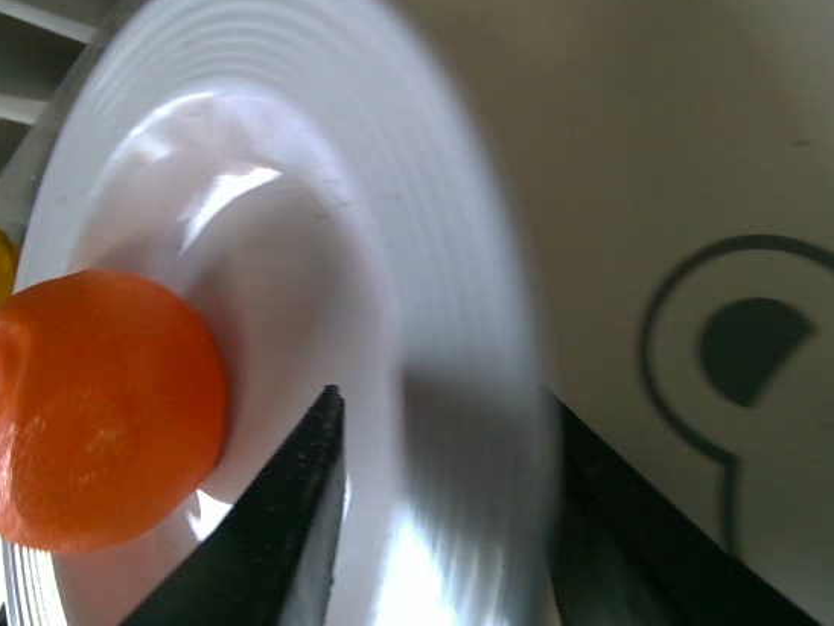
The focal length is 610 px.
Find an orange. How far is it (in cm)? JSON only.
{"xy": [95, 393], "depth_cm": 14.1}
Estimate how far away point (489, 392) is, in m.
0.09
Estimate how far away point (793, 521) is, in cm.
8.1
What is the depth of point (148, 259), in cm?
19.6
